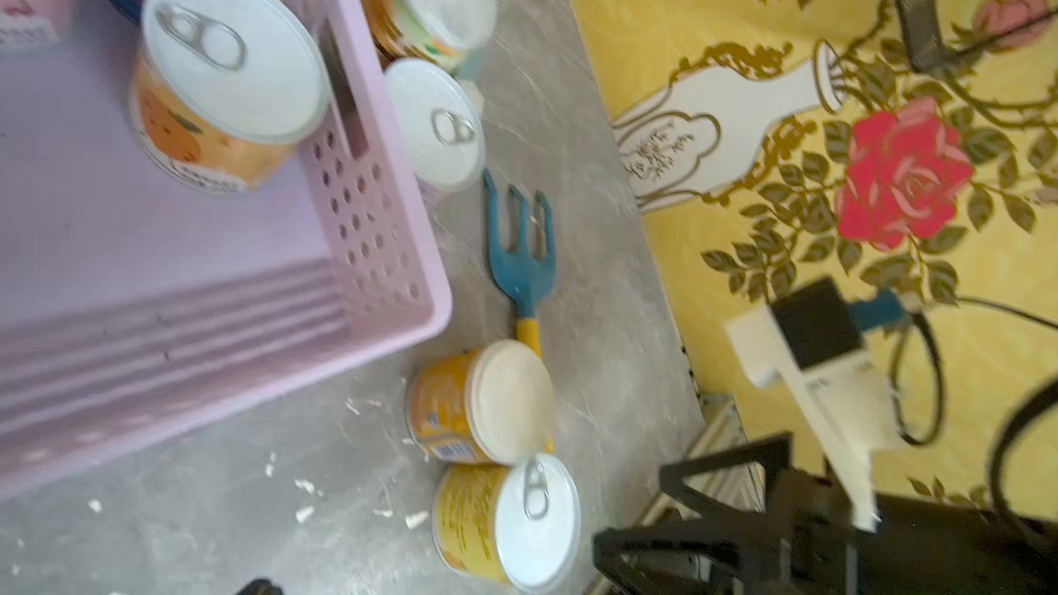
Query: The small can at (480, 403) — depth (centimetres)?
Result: ~26.9 cm
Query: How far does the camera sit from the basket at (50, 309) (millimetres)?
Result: ~208 mm
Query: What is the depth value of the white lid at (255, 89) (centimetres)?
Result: ~22.4 cm
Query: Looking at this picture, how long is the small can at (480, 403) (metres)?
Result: ~0.092 m
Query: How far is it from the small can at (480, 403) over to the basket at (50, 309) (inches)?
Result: ~7.7 in
